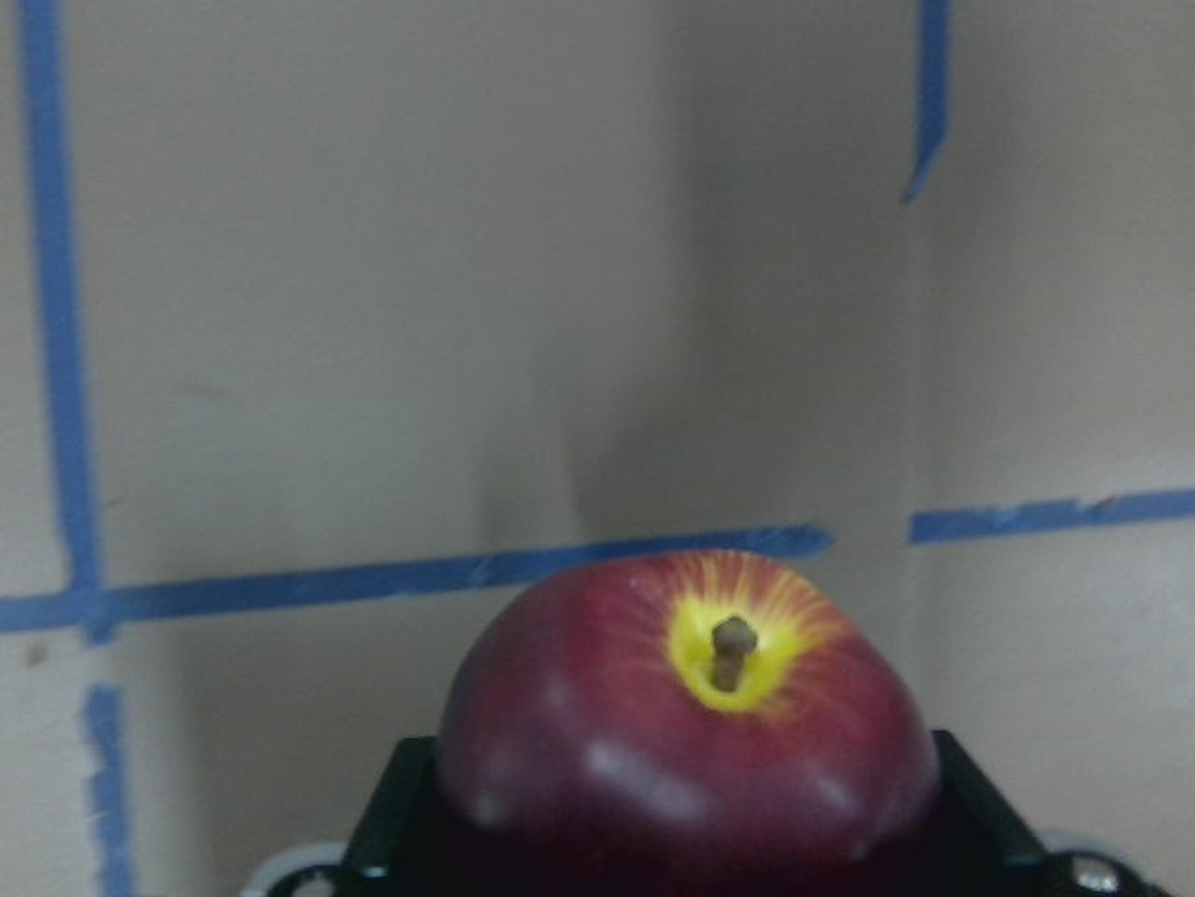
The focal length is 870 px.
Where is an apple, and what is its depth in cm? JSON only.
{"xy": [674, 724], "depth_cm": 13.5}
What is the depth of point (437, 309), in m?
0.245
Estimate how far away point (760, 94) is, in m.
0.252
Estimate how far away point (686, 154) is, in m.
0.251
